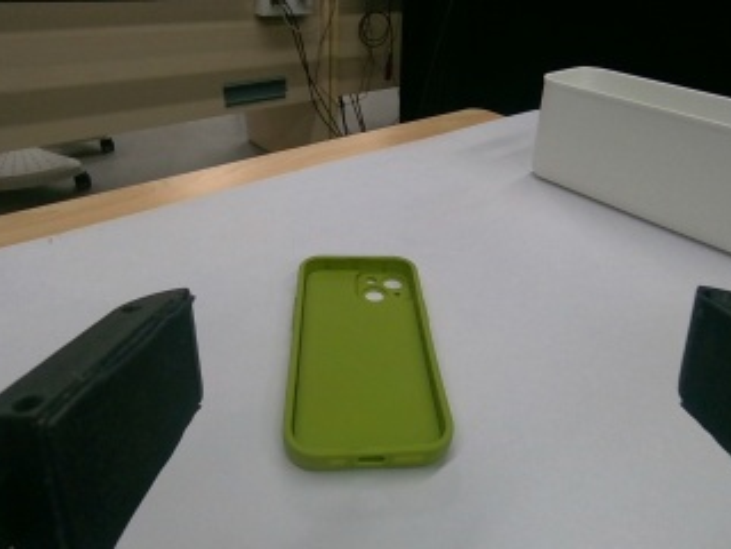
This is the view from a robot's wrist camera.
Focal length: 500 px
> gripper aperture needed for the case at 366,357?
75 millimetres
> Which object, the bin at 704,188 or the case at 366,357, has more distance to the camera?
the bin
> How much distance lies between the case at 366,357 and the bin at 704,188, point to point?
301 millimetres
